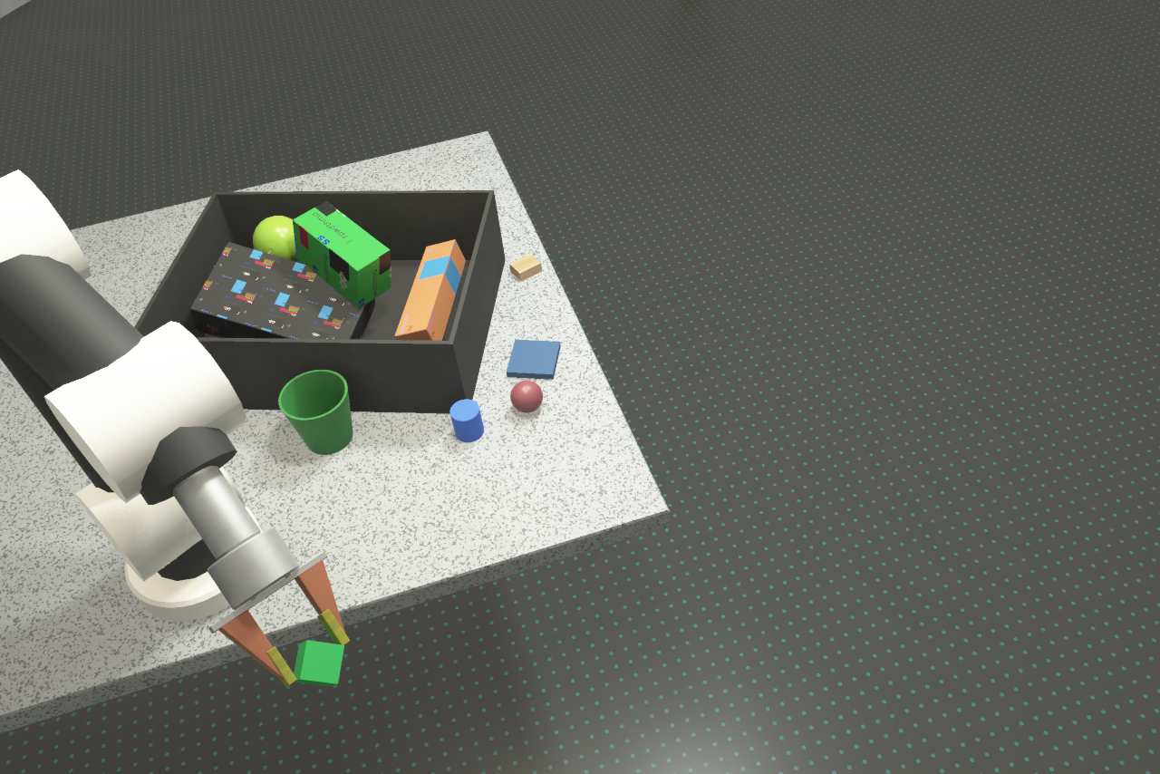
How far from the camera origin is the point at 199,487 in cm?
84.4

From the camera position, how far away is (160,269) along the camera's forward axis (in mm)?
1482

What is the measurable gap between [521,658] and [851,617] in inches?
23.73

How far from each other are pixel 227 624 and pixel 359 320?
53.4 centimetres

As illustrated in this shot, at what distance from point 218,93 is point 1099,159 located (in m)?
2.711

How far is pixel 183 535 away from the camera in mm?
988

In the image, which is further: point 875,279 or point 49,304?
point 875,279

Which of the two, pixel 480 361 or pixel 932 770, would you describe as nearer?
pixel 480 361

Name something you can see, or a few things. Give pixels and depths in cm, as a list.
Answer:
- cube [318, 662]: 84.7 cm
- cup [315, 401]: 121.7 cm

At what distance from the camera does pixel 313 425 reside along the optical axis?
1.149 metres

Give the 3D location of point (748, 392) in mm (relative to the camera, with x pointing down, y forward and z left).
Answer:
(13, 2209, -373)

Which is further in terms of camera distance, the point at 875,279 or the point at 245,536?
the point at 875,279

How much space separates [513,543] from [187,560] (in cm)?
33.9

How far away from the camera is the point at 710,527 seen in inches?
77.49

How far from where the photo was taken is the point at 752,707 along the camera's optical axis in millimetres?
1706

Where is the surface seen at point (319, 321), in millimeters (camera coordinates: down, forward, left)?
(-84, 1269, 332)

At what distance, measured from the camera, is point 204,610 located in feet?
3.429

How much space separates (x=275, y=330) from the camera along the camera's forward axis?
1252 mm
